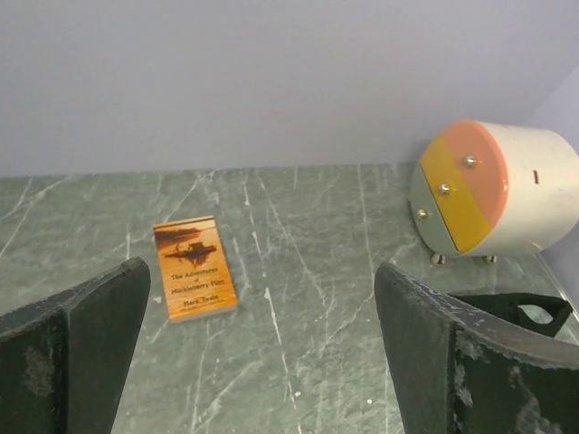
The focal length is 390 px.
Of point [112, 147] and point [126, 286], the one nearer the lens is point [126, 286].
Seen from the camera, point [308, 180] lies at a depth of eighty-four centimetres.
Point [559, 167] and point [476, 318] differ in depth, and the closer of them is point [476, 318].
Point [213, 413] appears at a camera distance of fifty-four centimetres.
